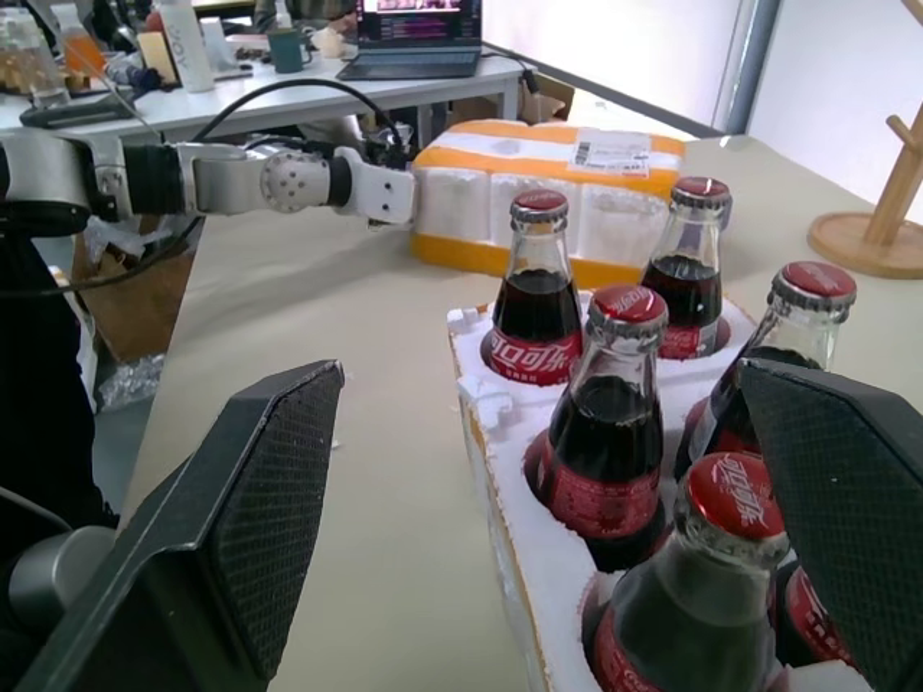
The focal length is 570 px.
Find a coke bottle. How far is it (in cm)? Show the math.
Position in the image: (534, 342)
Edge pixels: (525, 381), (563, 197)
Size in the image = √((563 - 525)² + (381 - 197)²) = 188 px
Physical size ≈ 9.5 cm
Distance = focal length · physical size / size in the image = 570 · 9.5 / 188 = 28.8 cm
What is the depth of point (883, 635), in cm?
6.6
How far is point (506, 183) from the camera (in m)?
0.518
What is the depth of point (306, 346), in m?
0.494
